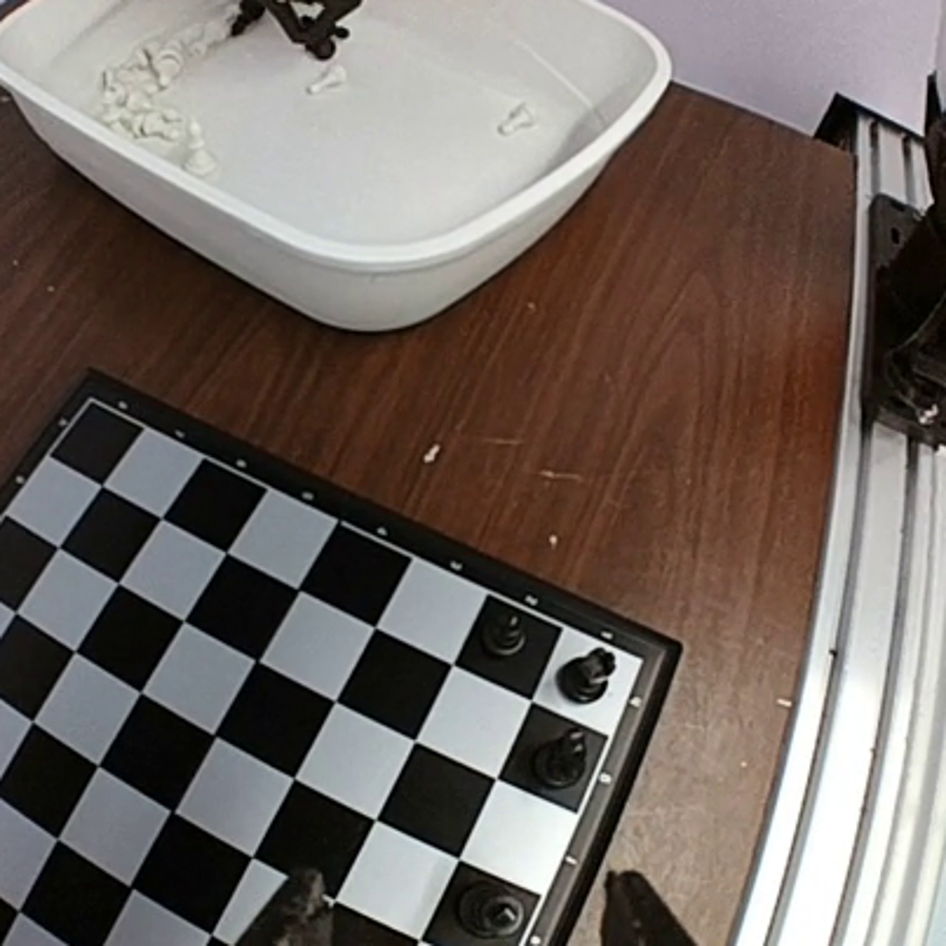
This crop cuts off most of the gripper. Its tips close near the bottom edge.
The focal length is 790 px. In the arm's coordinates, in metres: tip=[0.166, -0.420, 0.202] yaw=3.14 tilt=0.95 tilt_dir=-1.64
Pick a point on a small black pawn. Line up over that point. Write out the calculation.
Small black pawn: pixel (588, 674)
Where the gripper would land: (419, 909)
Offset right in the image: about 0.055 m
Offset up in the image: about 0.078 m
Image right, in the arm's axes = (cos(yaw), sin(yaw)) = (cos(3.14), sin(3.14)) = (-1.000, 0.002)
Image up, in the arm's axes = (-sin(yaw), cos(yaw)) = (-0.002, -1.000)
Move = offset right * image right + offset up * image up = 0.055 * (-1.000, 0.002) + 0.078 * (-0.002, -1.000) = (-0.055, -0.078) m
Goal = tip + move = (0.166, -0.420) + (-0.055, -0.078) = (0.111, -0.498) m
Length of the move = sqrt((-0.055)^2 + (-0.078)^2) = 0.095 m
Already lined up (within 0.02 m)? 0.095 >= 0.02, so no
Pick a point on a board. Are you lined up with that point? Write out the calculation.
Board: pixel (191, 677)
Where the gripper would land: (419, 909)
Offset right in the image: about -0.084 m
Offset up in the image: about 0.077 m
Image right, in the arm's axes = (cos(yaw), sin(yaw)) = (cos(3.14), sin(3.14)) = (-1.000, 0.002)
Image up, in the arm's axes = (-sin(yaw), cos(yaw)) = (-0.002, -1.000)
Move = offset right * image right + offset up * image up = -0.084 * (-1.000, 0.002) + 0.077 * (-0.002, -1.000) = (0.084, -0.077) m
Goal = tip + move = (0.166, -0.420) + (0.084, -0.077) = (0.250, -0.497) m
Length of the move = sqrt(0.084^2 + (-0.077)^2) = 0.114 m
Lined up (within 0.02 m)? 0.114 >= 0.02, so no
